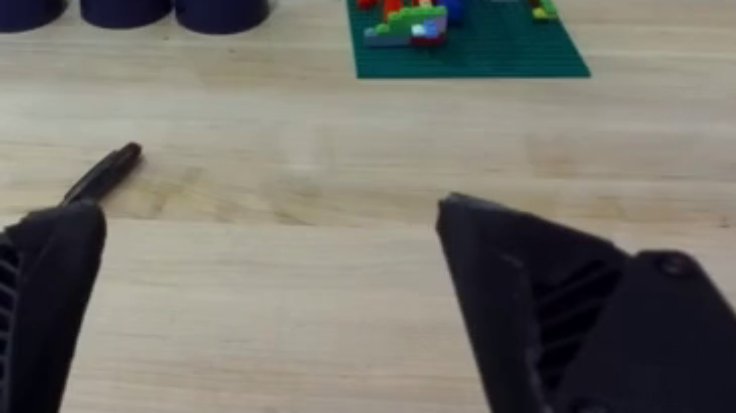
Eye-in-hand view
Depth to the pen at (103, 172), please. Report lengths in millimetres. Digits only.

404

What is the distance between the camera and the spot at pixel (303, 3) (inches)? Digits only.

23.0

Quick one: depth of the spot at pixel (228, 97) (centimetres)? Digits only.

48.1

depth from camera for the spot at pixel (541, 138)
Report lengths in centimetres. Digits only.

47.2

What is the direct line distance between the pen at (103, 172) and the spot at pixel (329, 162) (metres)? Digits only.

0.132

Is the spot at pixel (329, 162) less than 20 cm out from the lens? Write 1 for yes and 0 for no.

0

